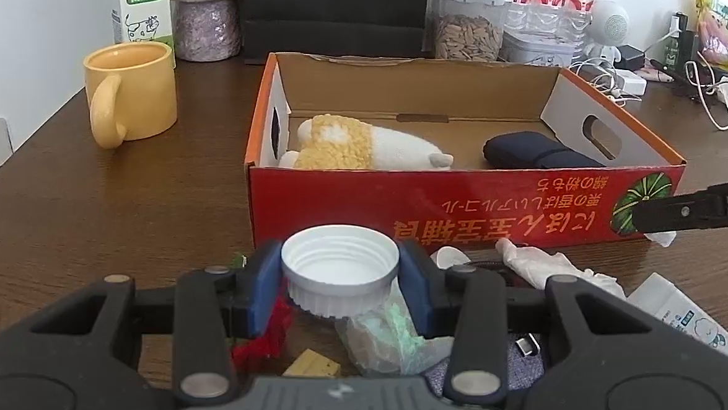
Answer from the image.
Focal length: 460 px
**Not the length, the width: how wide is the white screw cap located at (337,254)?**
32 millimetres

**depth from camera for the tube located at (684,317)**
188 millimetres

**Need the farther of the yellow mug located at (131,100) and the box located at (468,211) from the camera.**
the yellow mug

